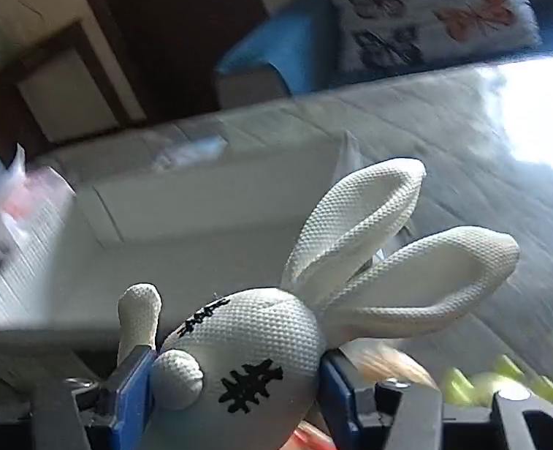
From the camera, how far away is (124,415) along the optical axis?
0.319 feet

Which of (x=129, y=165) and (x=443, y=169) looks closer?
(x=443, y=169)

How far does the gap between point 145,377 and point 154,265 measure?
0.341 m

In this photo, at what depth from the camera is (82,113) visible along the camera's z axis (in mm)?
2794

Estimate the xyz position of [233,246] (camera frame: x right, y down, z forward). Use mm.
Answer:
(-34, 18, 433)

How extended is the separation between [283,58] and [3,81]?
4.615 ft

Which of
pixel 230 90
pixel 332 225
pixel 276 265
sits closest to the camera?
pixel 332 225

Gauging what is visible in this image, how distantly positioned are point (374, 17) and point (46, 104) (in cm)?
205.9

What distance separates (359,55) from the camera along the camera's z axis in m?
1.555

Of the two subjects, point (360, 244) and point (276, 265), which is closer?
point (360, 244)

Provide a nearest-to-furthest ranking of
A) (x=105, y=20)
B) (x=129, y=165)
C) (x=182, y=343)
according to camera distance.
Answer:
(x=182, y=343) < (x=129, y=165) < (x=105, y=20)

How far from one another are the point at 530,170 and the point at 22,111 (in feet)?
10.146

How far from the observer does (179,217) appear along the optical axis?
468mm

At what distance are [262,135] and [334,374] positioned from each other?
1.668 ft

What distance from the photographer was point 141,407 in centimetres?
11.3

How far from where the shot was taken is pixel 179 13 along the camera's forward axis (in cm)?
241.5

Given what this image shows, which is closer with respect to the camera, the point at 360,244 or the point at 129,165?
the point at 360,244

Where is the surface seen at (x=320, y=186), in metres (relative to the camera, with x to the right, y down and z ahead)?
(0.034, -0.029, 0.418)

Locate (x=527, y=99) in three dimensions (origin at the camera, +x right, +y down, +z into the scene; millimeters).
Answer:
(238, -118, 464)

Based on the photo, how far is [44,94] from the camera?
2788 mm

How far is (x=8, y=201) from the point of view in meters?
0.568

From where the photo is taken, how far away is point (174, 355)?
0.124m

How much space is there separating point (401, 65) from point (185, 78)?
1.426m
